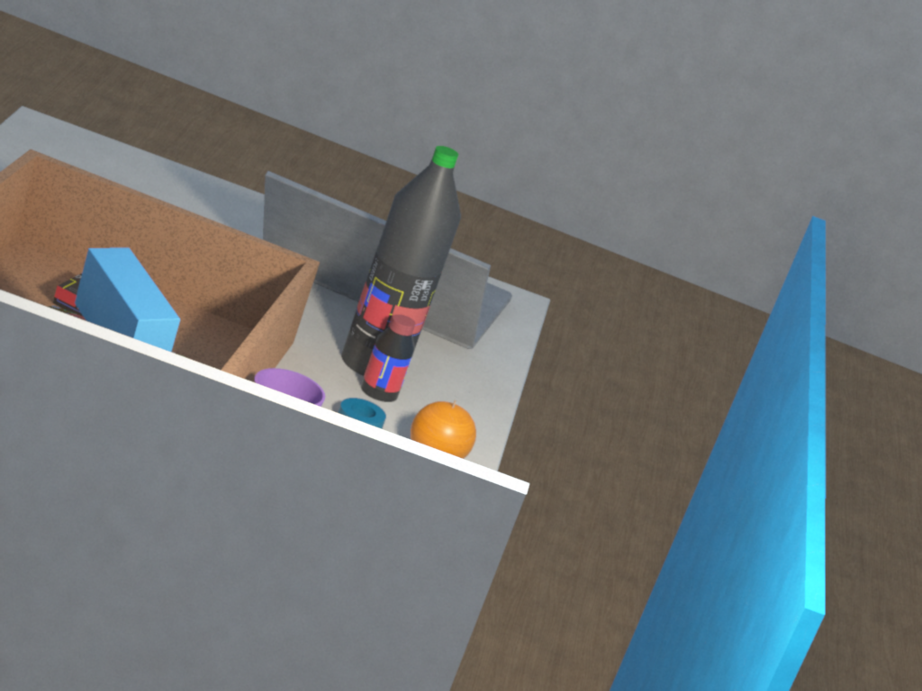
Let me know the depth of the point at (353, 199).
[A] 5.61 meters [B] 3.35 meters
[A] 5.61 meters
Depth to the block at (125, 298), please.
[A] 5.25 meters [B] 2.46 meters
[B] 2.46 meters
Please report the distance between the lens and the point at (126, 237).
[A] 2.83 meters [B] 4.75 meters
[A] 2.83 meters
